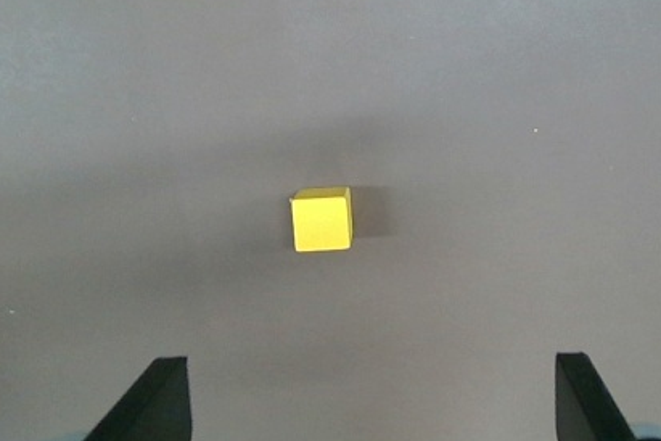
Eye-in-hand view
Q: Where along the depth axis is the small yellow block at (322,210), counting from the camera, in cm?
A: 56.0 centimeters
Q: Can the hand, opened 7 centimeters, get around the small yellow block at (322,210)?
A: yes
